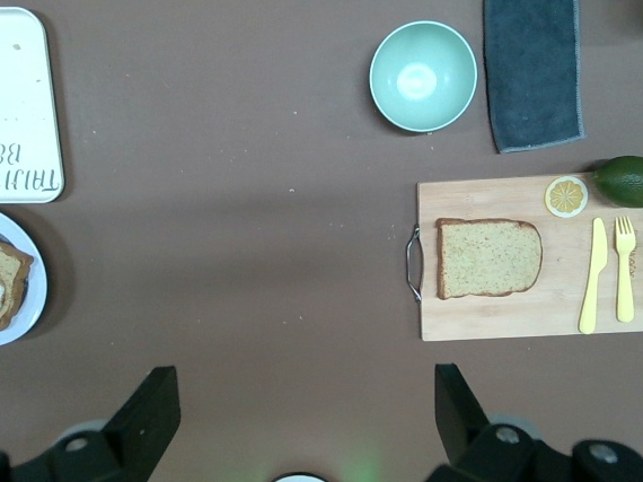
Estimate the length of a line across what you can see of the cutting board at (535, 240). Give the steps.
Real size ≈ 23.8 cm
Edges: (533, 176), (540, 335)
Size in pixels = √((540 − 533)² + (335 − 176)²) = 159 px
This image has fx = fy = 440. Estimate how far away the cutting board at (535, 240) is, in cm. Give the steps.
Distance = focal length × real size ÷ size in pixels = 440 × 23.8 ÷ 159 = 65.9 cm
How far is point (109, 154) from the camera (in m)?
0.622
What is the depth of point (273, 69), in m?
0.594
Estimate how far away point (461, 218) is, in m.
0.618
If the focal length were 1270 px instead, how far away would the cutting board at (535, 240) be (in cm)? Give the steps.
Distance = focal length × real size ÷ size in pixels = 1270 × 23.8 ÷ 159 = 190.1 cm
